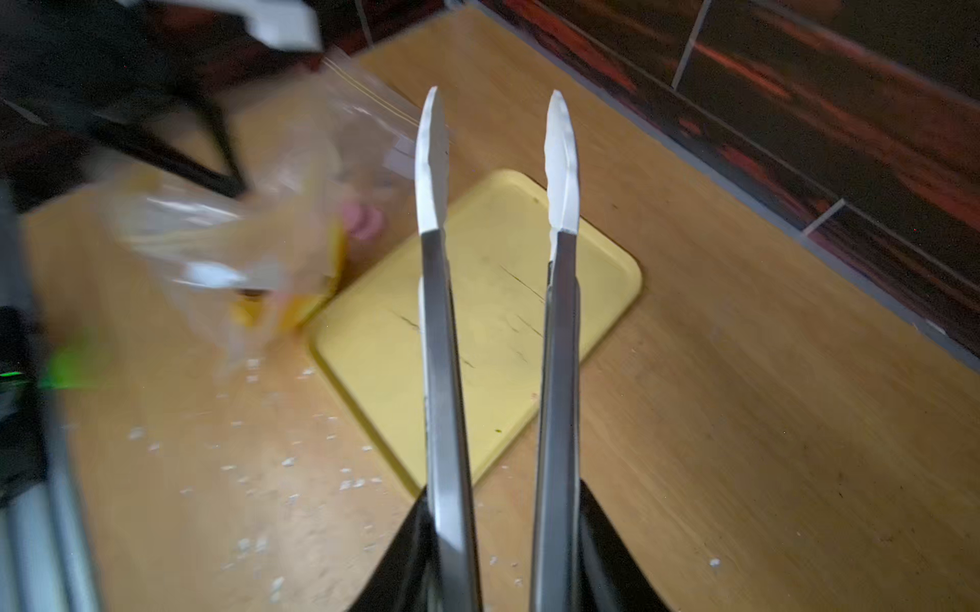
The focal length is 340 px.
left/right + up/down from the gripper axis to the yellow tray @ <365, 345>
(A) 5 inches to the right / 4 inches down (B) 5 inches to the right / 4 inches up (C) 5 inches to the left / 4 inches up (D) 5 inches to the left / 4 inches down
(D)
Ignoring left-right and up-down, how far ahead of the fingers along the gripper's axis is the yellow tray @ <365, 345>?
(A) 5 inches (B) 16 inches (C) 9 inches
(C)
